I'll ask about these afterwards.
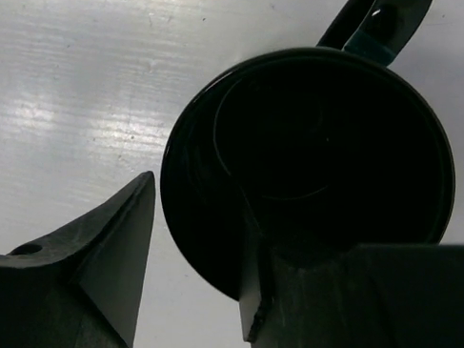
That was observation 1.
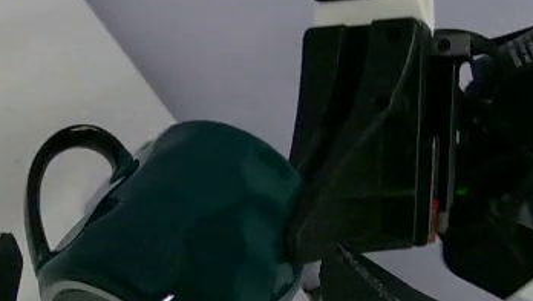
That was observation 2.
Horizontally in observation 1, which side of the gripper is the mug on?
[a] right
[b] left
a
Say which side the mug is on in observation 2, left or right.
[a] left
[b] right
a
